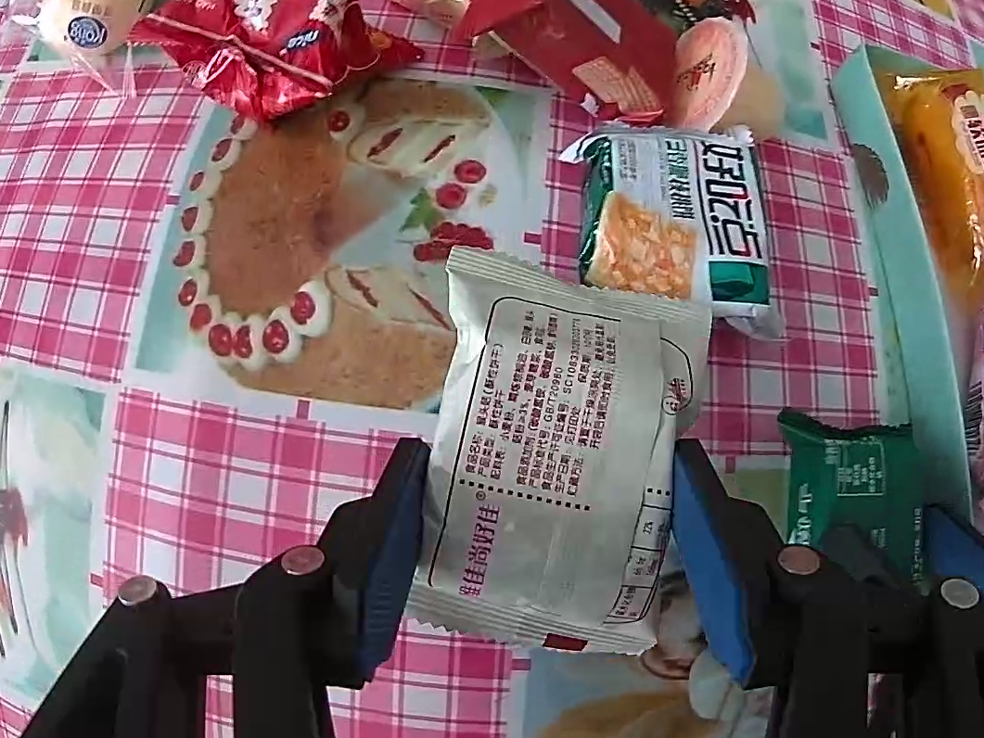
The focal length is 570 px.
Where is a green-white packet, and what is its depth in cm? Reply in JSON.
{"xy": [672, 203], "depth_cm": 15.9}
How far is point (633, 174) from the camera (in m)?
0.16
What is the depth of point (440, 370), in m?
0.16
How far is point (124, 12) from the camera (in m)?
0.15
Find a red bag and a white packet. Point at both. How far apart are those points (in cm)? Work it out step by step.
Red bag: at (270, 35), depth ≈ 13.5 cm
White packet: at (569, 388), depth ≈ 11.5 cm
Offset in the image plane ≈ 12.5 cm
Depth offset = 13.5 - 11.5 = 2.0 cm
Total distance = √(offset in the image plane² + depth offset²) = √(12.5² + 2.0²) = 12.7 cm
